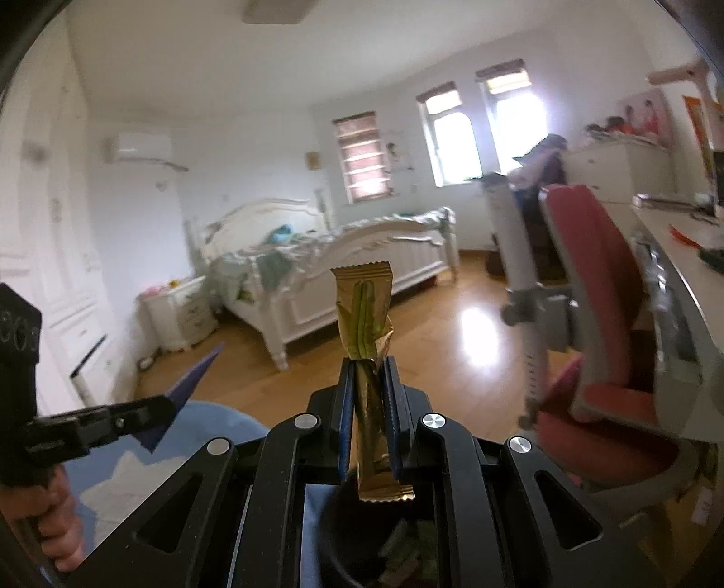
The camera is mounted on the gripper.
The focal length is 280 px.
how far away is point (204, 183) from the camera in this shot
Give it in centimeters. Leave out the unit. 291.9
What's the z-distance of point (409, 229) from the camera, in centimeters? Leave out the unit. 222.4
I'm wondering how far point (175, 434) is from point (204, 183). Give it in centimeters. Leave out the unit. 356.2
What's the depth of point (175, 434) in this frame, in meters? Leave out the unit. 0.327
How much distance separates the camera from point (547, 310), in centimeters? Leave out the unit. 39.8
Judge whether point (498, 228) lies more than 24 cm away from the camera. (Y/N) Y
